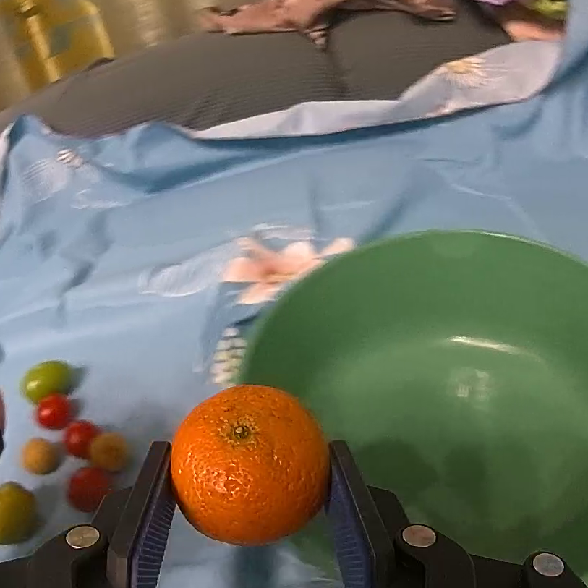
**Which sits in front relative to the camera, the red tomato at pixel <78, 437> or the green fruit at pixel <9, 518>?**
The green fruit.

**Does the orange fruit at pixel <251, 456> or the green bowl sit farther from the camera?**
The green bowl.

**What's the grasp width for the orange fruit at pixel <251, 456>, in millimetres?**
38 millimeters.

